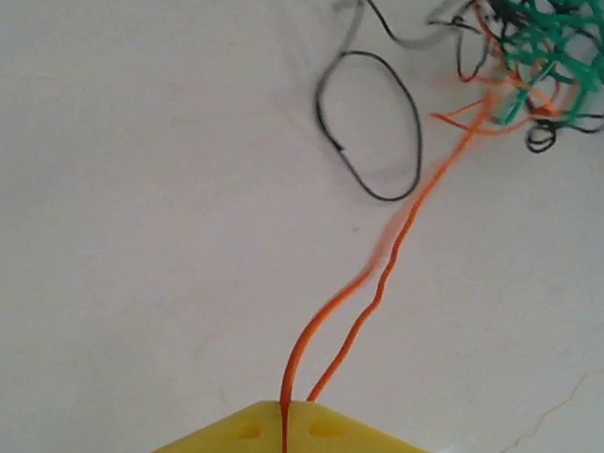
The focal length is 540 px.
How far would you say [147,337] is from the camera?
0.728 feet

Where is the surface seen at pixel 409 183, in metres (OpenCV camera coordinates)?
(0.056, -0.022, 0.283)

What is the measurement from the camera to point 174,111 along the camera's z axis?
0.817 feet

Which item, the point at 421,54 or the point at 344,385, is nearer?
the point at 344,385

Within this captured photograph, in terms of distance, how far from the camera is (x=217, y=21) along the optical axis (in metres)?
0.268

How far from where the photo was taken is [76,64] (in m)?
0.239

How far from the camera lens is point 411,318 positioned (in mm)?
265

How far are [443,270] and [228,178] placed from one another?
0.391 ft

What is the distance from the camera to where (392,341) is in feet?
0.850

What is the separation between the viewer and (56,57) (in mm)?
236

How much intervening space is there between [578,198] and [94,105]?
0.894 ft

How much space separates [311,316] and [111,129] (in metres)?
0.125

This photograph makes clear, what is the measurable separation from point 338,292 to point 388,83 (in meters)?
0.120

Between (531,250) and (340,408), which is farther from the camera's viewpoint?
(531,250)

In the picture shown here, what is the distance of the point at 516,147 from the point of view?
31.3 centimetres

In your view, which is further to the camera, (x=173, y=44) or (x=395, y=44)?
(x=395, y=44)

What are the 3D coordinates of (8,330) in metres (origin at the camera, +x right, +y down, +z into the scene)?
(-0.116, 0.041, 0.205)
